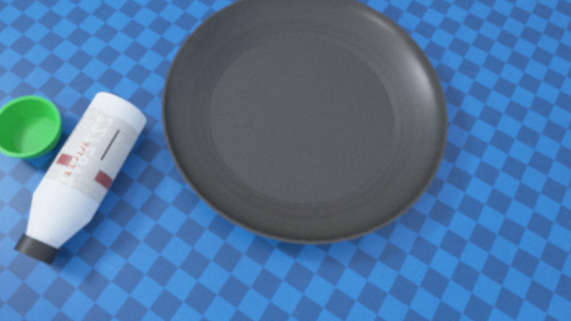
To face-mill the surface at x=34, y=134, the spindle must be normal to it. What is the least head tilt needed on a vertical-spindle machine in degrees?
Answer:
Approximately 0°
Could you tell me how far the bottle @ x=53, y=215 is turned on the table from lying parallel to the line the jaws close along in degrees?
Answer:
Approximately 69°
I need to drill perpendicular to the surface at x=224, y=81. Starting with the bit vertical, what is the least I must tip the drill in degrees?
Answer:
Approximately 1°
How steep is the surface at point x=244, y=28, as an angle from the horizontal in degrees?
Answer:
Approximately 29°
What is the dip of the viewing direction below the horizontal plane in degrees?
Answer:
Approximately 68°
